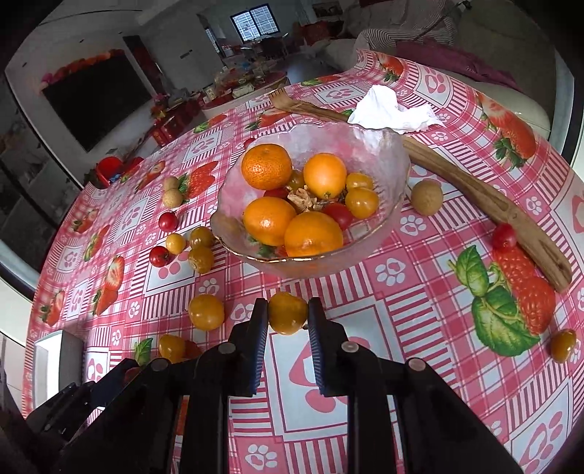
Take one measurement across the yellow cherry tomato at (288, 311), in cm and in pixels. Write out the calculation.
Physical size ~ 2.3 cm
Endpoints: (288, 292), (288, 335)
Apparent size = 335 - 292 = 43 px
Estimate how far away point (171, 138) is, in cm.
244.9
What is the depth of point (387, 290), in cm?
12.0
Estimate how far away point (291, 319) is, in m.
0.111
